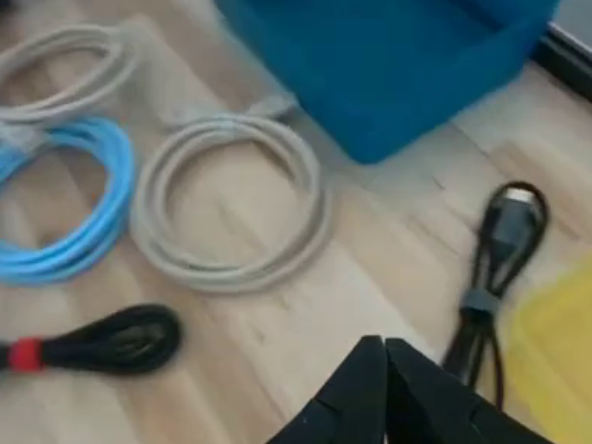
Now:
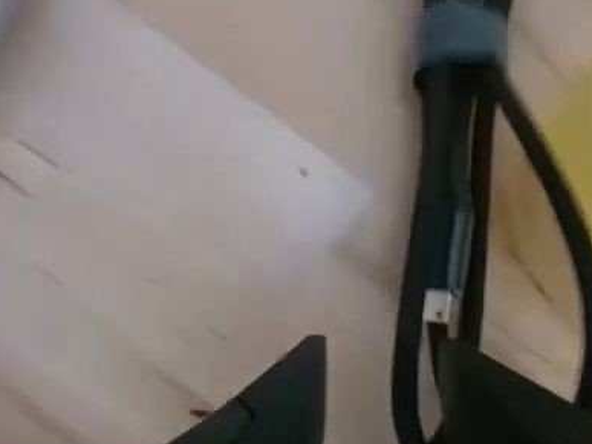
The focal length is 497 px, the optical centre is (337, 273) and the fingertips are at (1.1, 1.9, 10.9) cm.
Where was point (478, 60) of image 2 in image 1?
[482, 310]
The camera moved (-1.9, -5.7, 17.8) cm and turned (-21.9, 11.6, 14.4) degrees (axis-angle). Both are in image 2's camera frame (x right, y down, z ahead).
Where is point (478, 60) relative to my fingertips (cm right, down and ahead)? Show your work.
Match in image 1: (482, 310)
Lens distortion: small
Corrected for the turn = (482, 310) rotated by (21.9, -11.6, -14.4) degrees = (363, 92)
Shift in x = 363 - 478 = -115 px
Pixels from centre = 363 - 337 = 26 px
Depth = (focal length × move right - pixels from centre × move ahead) / shift = (497 × (-1.9) - 26 × 17.8) / (-115) = (-944.3 - 462.8) / (-115) = -1407.1 / (-115) = 12.2 cm
Right of the camera = (x - centre x) × depth / focal length = (478 - 337) × 12.2 / 497 = 3.5 cm
Down from the camera = (y - centre y) × depth / focal length = (60 - 273) × 12.2 / 497 = -5.2 cm
Offset = (right, down, depth) - fingertips = (3.5, -5.2, 12.2) - (1.1, 1.9, 10.9) = (2.4, -7.1, 1.3) cm
Is that point where the fingertips would close? no
